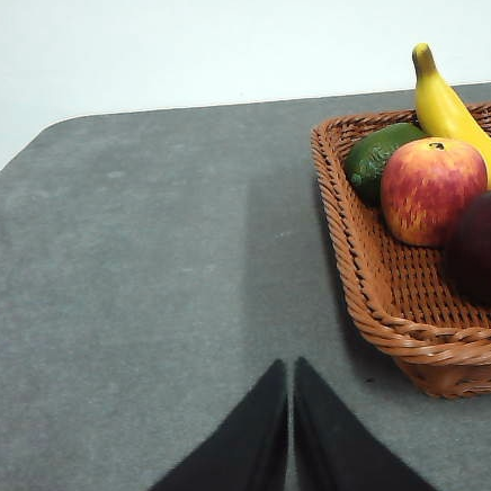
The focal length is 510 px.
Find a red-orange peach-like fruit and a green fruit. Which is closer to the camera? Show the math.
Red-orange peach-like fruit: at (434, 176), depth ≈ 31.7 cm
Green fruit: at (366, 160), depth ≈ 38.5 cm
Compare the depths: 31.7 < 38.5
Answer: red-orange peach-like fruit
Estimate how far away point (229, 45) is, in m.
0.664
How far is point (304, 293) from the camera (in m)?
0.339
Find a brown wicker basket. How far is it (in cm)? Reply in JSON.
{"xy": [458, 348], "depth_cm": 20.7}
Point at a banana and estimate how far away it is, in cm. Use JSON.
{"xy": [444, 115], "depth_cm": 39.4}
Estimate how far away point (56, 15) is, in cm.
63.0
